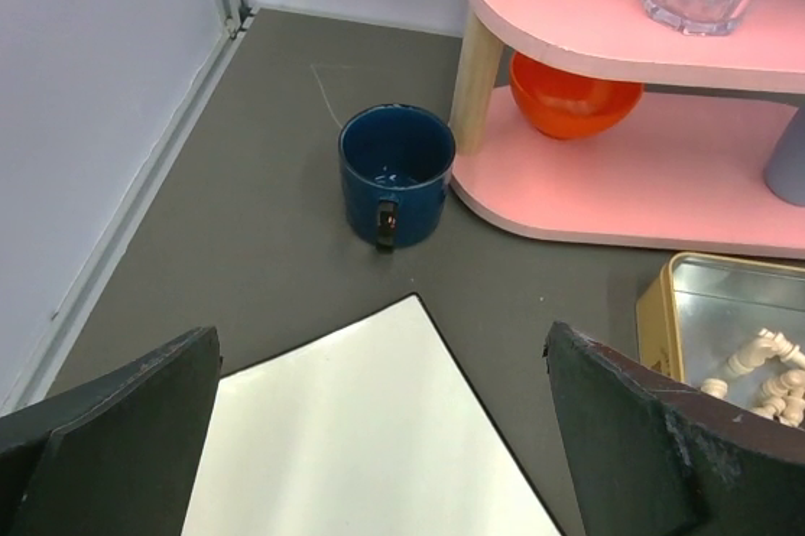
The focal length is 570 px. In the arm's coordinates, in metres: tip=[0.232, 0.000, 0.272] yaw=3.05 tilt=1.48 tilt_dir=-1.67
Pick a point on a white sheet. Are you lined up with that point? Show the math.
White sheet: pixel (370, 483)
Going straight down, the gripper lands at: (370, 523)
Error right in the image ≈ 0.000 m
Error up in the image ≈ 0.024 m
Image right, in the arm's axes = (cos(yaw), sin(yaw)) = (cos(3.05), sin(3.05)) = (-0.996, 0.091)
Image up, in the arm's axes = (-sin(yaw), cos(yaw)) = (-0.091, -0.996)
Move = error right * image right + error up * image up = 0.000 * (-0.996, 0.091) + 0.024 * (-0.091, -0.996) = (-0.002, -0.024) m
Target = tip + move = (0.232, 0.000) + (-0.002, -0.024) = (0.230, -0.024) m
Distance to move = sqrt((-0.002)^2 + (-0.024)^2) = 0.024 m
Lined up (within 0.02 m)? 0.024 >= 0.02, so no
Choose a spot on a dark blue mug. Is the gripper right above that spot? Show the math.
Dark blue mug: pixel (396, 172)
Going straight down, the gripper lands at: (370, 523)
Error right in the image ≈ 0.018 m
Error up in the image ≈ 0.280 m
Image right, in the arm's axes = (cos(yaw), sin(yaw)) = (cos(3.05), sin(3.05)) = (-0.996, 0.091)
Image up, in the arm's axes = (-sin(yaw), cos(yaw)) = (-0.091, -0.996)
Move = error right * image right + error up * image up = 0.018 * (-0.996, 0.091) + 0.280 * (-0.091, -0.996) = (-0.043, -0.277) m
Target = tip + move = (0.232, 0.000) + (-0.043, -0.277) = (0.189, -0.277) m
Distance to move = sqrt((-0.043)^2 + (-0.277)^2) = 0.280 m
Lined up (within 0.02 m)? 0.280 >= 0.02, so no
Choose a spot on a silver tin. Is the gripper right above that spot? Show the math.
Silver tin: pixel (659, 309)
Going straight down, the gripper lands at: (370, 523)
Error right in the image ≈ 0.206 m
Error up in the image ≈ 0.138 m
Image right, in the arm's axes = (cos(yaw), sin(yaw)) = (cos(3.05), sin(3.05)) = (-0.996, 0.091)
Image up, in the arm's axes = (-sin(yaw), cos(yaw)) = (-0.091, -0.996)
Move = error right * image right + error up * image up = 0.206 * (-0.996, 0.091) + 0.138 * (-0.091, -0.996) = (-0.218, -0.119) m
Target = tip + move = (0.232, 0.000) + (-0.218, -0.119) = (0.014, -0.119) m
Distance to move = sqrt((-0.218)^2 + (-0.119)^2) = 0.248 m
Lined up (within 0.02 m)? 0.248 >= 0.02, so no
